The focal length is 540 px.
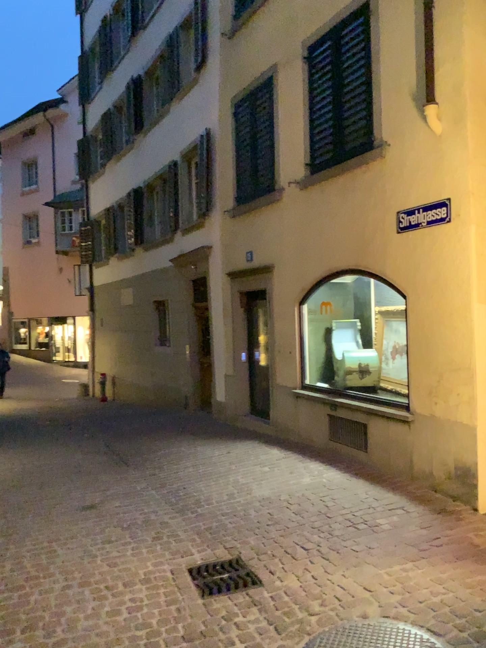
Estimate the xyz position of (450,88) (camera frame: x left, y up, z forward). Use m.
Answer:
(-1.76, 1.92, 4.51)

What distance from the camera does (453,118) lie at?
4.51 metres

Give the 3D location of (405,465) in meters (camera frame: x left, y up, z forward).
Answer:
(-1.50, -1.37, 4.93)

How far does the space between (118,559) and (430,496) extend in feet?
8.71

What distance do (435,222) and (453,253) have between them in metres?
0.31

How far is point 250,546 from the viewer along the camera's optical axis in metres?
3.81

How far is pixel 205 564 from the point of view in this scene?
11.7ft

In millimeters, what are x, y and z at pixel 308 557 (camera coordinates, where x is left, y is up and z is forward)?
(-445, -1595, 3564)

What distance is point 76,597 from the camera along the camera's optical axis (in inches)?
124

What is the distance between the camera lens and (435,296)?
185 inches

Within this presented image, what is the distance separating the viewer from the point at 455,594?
2.96 m

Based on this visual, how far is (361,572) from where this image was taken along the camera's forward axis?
329cm

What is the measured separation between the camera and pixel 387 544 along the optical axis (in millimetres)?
3693

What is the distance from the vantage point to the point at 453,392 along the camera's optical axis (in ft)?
15.1
